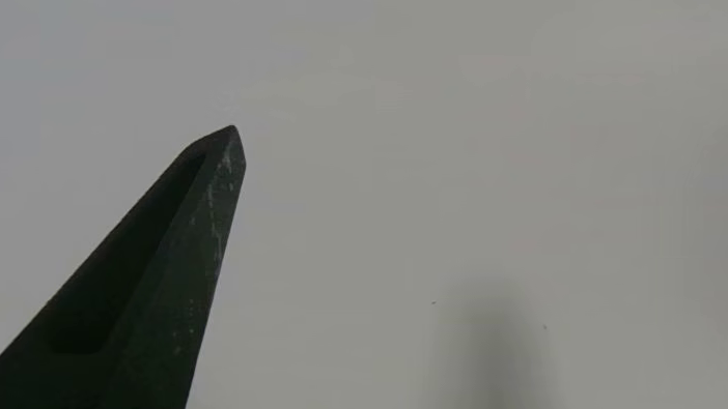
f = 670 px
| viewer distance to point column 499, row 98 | 253 millimeters |
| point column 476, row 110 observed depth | 250 millimeters |
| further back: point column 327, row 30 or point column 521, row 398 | point column 327, row 30 |
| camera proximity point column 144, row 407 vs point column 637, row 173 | point column 144, row 407 |
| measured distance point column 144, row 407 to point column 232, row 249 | 139 millimeters |
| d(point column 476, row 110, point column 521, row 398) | 113 millimeters |
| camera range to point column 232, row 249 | 222 millimeters |
